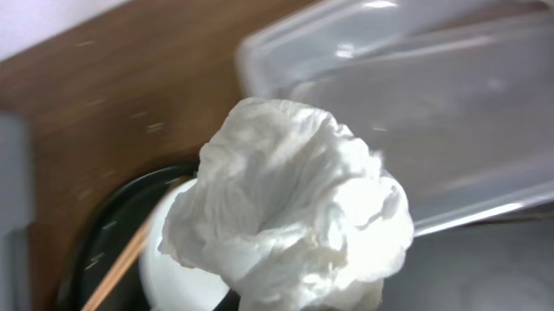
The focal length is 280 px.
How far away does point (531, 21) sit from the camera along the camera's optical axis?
0.934 feet

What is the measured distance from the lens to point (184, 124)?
0.371 meters

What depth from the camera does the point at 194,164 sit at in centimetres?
34.5

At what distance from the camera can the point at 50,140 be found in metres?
0.420

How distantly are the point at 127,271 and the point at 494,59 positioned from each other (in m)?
0.490

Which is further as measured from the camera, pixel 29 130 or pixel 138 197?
pixel 29 130

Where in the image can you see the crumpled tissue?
(286, 207)

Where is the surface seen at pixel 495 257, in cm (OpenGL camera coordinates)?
(21.2, -9.9, -26.6)

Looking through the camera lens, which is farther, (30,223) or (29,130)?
(29,130)

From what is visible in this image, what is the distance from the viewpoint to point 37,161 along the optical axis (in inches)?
16.11

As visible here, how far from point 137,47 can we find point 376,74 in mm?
333

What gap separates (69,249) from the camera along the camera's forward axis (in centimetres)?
38.8

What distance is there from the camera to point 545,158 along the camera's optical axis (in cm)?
26.4

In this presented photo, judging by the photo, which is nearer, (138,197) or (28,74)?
(138,197)

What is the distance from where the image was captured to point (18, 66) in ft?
1.490

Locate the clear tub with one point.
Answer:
(450, 112)

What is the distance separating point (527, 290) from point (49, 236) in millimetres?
573

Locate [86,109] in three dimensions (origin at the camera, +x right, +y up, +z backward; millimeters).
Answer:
(-279, 67, -412)

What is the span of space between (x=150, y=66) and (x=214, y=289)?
1.018ft
